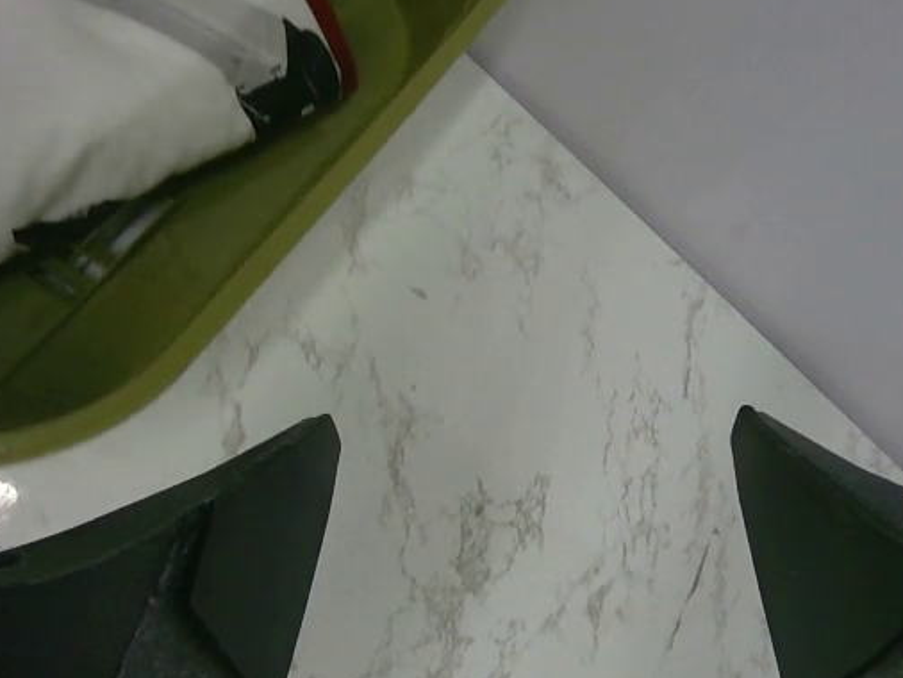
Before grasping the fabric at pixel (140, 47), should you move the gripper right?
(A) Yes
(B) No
(B) No
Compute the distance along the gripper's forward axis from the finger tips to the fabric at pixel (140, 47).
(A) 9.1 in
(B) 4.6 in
(A) 9.1 in
